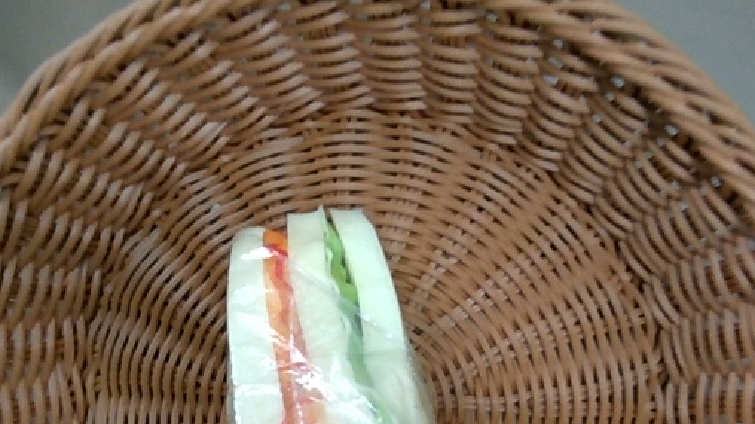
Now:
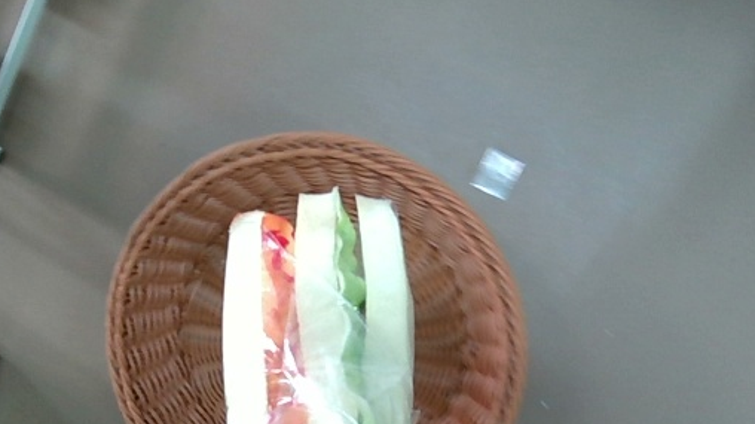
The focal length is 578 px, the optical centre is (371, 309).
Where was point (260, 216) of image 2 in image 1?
moved
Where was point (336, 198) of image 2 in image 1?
moved
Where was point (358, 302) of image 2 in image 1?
moved
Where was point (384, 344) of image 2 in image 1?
moved
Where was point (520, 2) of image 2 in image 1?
out of view
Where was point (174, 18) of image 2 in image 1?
out of view
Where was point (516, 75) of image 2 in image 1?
out of view
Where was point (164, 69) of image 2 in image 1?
out of view
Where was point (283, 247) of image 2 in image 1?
moved
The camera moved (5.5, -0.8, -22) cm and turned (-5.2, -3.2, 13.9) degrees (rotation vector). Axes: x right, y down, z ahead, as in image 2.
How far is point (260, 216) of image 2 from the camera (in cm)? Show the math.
In image 1: it moved, so can't triangulate
Depth ≈ 16.5 cm
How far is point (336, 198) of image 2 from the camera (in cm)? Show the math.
In image 1: it moved, so can't triangulate
Depth ≈ 17.5 cm
